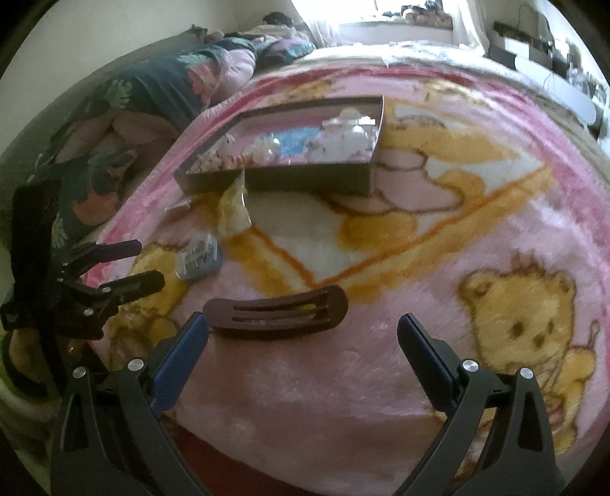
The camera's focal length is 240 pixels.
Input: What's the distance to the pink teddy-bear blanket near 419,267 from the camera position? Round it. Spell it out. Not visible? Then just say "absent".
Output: Seventeen centimetres.
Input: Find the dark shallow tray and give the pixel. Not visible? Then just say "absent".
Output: 305,179
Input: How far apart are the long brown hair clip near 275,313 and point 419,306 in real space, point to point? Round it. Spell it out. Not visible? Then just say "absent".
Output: Ten centimetres.
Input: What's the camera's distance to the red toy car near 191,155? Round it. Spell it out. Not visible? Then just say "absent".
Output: absent
